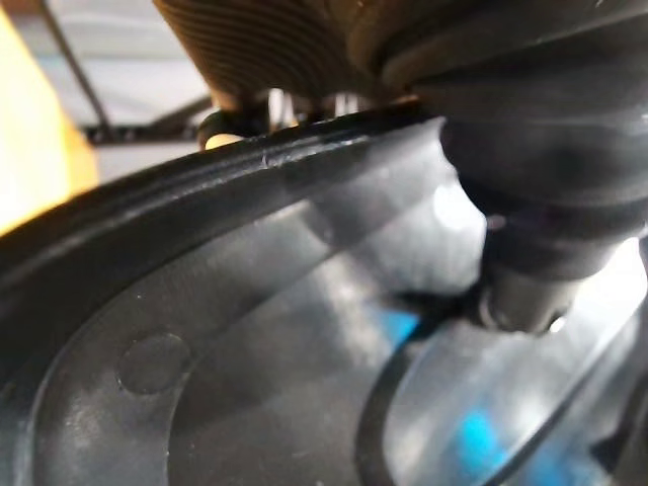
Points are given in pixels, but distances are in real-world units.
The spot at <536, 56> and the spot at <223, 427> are 0.094 m apart.
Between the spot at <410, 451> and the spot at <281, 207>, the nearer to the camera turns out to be the spot at <281, 207>.
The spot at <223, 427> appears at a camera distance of 0.071 m.
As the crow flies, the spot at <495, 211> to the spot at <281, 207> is 0.051 m.
